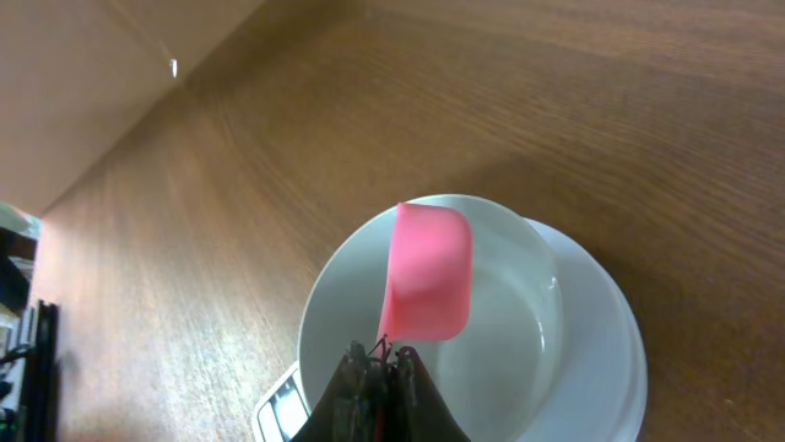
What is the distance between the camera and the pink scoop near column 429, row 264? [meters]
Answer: I'd say 0.107 meters.
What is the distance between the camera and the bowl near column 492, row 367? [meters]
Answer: I'd say 0.181 meters.
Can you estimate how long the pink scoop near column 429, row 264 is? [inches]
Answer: About 1.5 inches.
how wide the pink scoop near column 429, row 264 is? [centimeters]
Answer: I'd say 2.3 centimeters.
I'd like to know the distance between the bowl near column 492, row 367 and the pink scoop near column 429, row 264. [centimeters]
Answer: It's about 9.9 centimeters.
